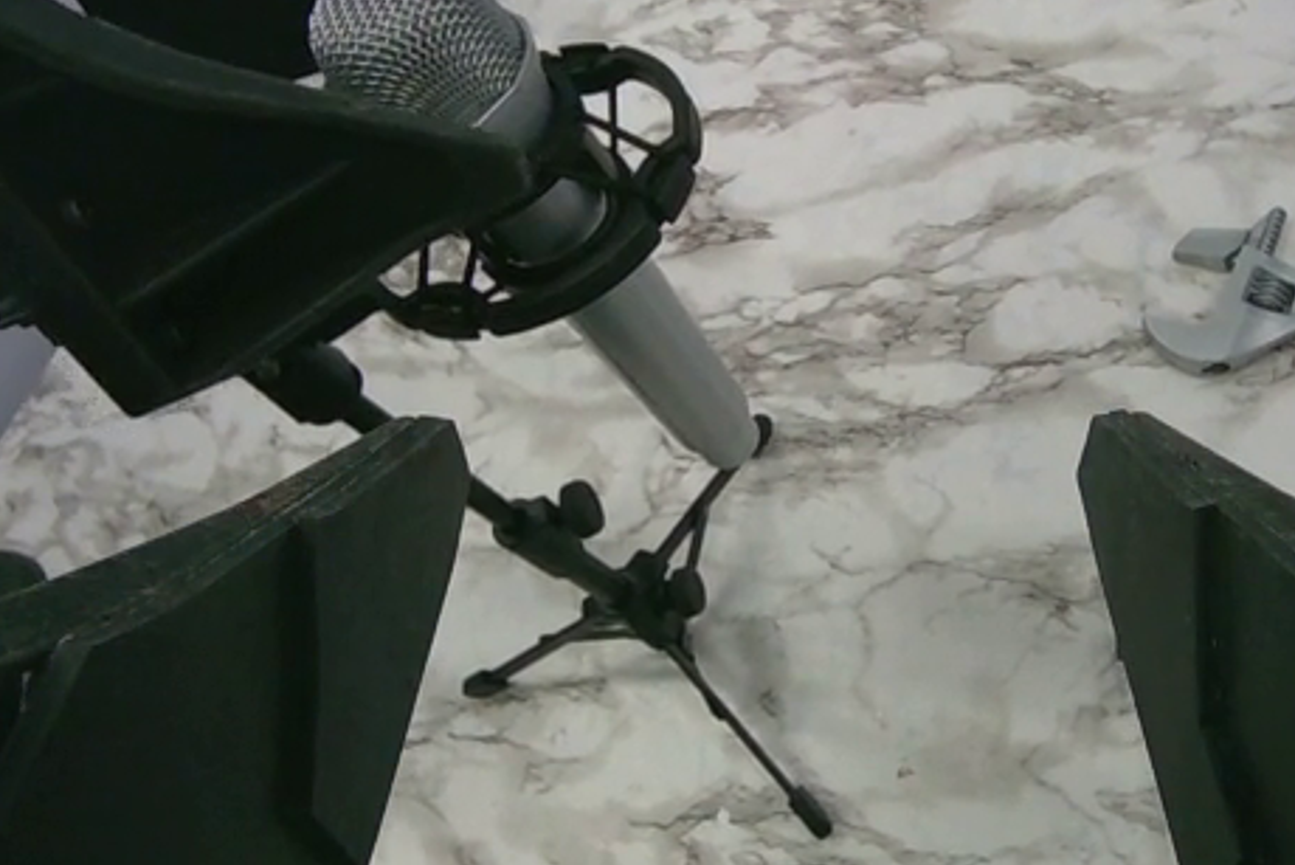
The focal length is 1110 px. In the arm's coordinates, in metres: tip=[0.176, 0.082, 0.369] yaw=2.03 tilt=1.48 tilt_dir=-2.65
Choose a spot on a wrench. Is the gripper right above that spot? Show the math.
Wrench: at (1273, 302)
Spot straight below the gripper: (1087, 844)
Gap right in the picture ≈ 0.119 m
Gap up in the picture ≈ 0.219 m
Picture right, in the arm's axes = (cos(yaw), sin(yaw)) = (cos(2.03), sin(2.03)) = (-0.443, 0.896)
Picture up, in the arm's axes = (-sin(yaw), cos(yaw)) = (-0.896, -0.443)
Move = gap right × picture right + gap up × picture up = 0.119 × (-0.443, 0.896) + 0.219 × (-0.896, -0.443) = (-0.249, 0.010) m
Goal = tip + move = (0.176, 0.082) + (-0.249, 0.010) = (-0.073, 0.092) m
Length of the move = √((-0.249)² + 0.010²) = 0.249 m
Lined up (within 0.02 m)? 0.249 ≥ 0.02, so no
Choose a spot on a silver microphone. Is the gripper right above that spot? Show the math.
Silver microphone: at (403, 29)
Spot straight below the gripper: (1087, 844)
Gap right in the picture ≈ -0.091 m
Gap up in the picture ≈ 0.120 m
Picture right, in the arm's axes = (cos(yaw), sin(yaw)) = (cos(2.03), sin(2.03)) = (-0.443, 0.896)
Picture up, in the arm's axes = (-sin(yaw), cos(yaw)) = (-0.896, -0.443)
Move = gap right × picture right + gap up × picture up = -0.091 × (-0.443, 0.896) + 0.120 × (-0.896, -0.443) = (-0.067, -0.135) m
Goal = tip + move = (0.176, 0.082) + (-0.067, -0.135) = (0.109, -0.053) m
Length of the move = √((-0.067)² + (-0.135)²) = 0.151 m
Lined up (within 0.02 m)? 0.151 ≥ 0.02, so no
